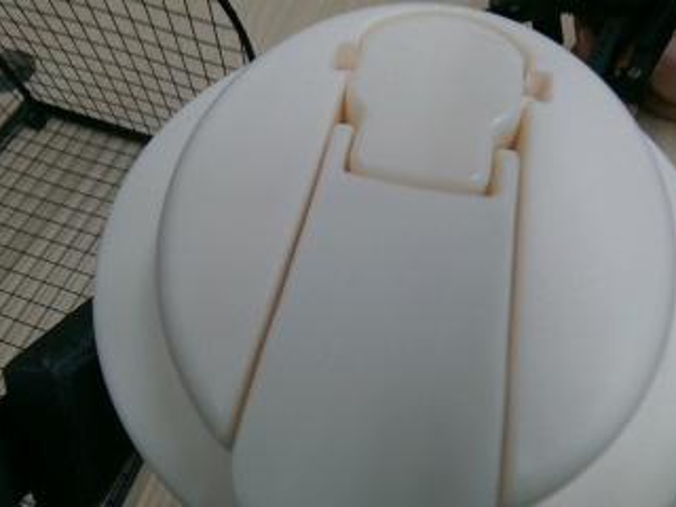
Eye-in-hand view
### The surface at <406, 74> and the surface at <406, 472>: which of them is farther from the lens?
The surface at <406, 74>

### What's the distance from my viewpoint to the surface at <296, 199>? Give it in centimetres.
6.2 cm

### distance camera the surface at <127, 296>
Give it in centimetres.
6.6 cm

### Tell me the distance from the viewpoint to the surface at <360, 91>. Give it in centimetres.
7.0 cm

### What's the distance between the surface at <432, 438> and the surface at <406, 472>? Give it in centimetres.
0.4 cm

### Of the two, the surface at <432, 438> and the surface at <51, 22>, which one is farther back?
The surface at <51, 22>

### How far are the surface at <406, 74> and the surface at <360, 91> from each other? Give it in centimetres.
0.8 cm

